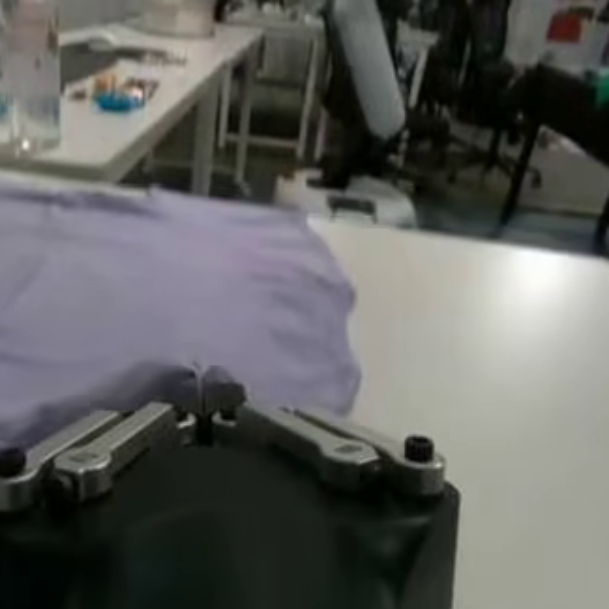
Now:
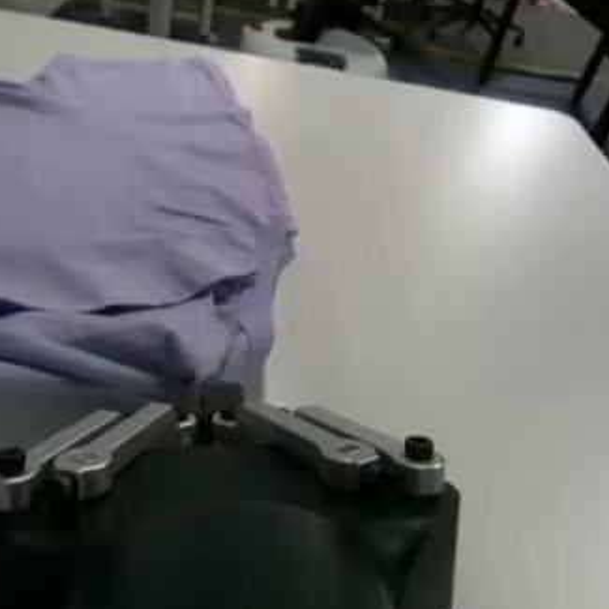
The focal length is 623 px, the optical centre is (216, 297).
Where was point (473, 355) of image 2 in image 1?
[564, 503]
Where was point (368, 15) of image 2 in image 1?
[391, 164]
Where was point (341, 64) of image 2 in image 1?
[371, 209]
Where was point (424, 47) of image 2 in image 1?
[445, 190]
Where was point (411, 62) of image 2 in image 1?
[435, 205]
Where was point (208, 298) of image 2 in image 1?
hidden
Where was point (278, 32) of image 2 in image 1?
[309, 181]
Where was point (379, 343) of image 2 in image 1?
[472, 493]
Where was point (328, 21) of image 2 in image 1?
[355, 170]
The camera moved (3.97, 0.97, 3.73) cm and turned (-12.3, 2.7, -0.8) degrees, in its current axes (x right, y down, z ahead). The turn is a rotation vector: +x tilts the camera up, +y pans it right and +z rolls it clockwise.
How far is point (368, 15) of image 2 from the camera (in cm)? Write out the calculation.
Same point in image 1: (391, 164)
Lens distortion: small
Without the rotation = (391, 164) rotated by (12.3, -2.7, 0.8) degrees = (374, 20)
Disparity in x = 374 - 368 = 6 px, too small to triangulate
Estimated depth: about 342.7 cm
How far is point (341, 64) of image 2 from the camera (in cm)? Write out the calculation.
Same point in image 1: (371, 209)
Lens distortion: small
Without the rotation = (371, 209) rotated by (12.3, -2.7, 0.8) degrees = (350, 70)
Disparity in x = 350 - 341 = 9 px, too small to triangulate
Estimated depth: about 223.8 cm
